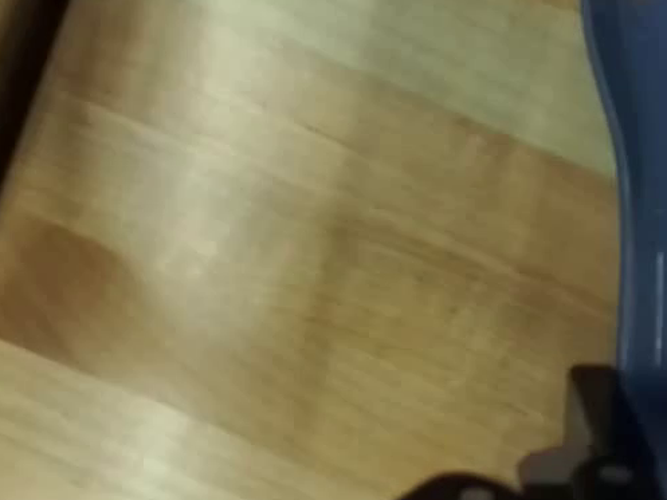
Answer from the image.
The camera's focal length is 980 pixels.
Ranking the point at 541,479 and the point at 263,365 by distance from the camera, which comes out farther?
point at 263,365
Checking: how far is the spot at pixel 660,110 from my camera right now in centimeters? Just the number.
16.8
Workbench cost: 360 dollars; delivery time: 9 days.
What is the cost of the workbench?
360 dollars
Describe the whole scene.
A blurry close view shows a light brown wooden surface with a visible grain and soft patches of reflected light. A smooth blue object runs along the right edge, partly out of frame. Dark parts, probably of the gripper, show at the bottom right.
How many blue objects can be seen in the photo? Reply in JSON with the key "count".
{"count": 1}
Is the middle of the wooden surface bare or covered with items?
Bare
